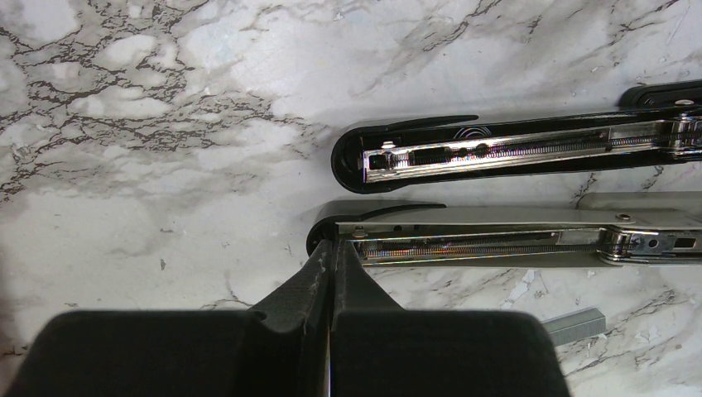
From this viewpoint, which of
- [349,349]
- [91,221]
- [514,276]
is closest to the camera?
[349,349]

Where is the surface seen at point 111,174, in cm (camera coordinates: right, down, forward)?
(-11.2, -1.3, 16.3)

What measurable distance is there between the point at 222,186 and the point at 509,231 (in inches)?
5.31

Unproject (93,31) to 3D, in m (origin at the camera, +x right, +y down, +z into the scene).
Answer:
(-0.105, -0.069, 0.142)

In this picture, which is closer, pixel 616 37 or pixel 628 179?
pixel 616 37

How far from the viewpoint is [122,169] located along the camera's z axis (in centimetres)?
16.3

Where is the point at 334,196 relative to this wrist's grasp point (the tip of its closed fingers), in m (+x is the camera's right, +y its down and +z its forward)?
(-0.003, -0.022, 0.025)

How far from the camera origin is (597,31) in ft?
0.506

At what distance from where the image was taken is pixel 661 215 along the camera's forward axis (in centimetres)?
17.0

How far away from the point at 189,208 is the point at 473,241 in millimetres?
135

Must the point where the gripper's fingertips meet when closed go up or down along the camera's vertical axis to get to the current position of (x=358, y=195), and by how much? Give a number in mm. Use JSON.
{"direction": "up", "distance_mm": 22}

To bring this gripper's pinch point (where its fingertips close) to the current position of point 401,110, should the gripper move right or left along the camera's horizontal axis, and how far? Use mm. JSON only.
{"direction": "right", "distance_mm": 29}

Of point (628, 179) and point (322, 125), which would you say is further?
point (628, 179)

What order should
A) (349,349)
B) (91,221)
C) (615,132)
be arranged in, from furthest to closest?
(91,221), (615,132), (349,349)

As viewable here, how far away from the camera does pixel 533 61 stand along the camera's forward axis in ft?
0.516

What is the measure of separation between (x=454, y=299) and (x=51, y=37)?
223mm

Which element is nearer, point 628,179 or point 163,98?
point 163,98

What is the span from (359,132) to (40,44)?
0.134 m

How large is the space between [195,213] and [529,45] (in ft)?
0.561

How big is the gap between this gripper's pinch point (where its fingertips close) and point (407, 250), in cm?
3.5

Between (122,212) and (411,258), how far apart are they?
0.139m

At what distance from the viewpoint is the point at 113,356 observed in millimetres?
31

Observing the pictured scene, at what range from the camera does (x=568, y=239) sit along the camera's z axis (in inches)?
6.52

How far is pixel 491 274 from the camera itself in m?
0.196

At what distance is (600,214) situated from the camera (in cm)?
16.8

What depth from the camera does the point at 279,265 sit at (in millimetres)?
186

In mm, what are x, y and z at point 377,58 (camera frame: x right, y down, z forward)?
(10, -62, 153)
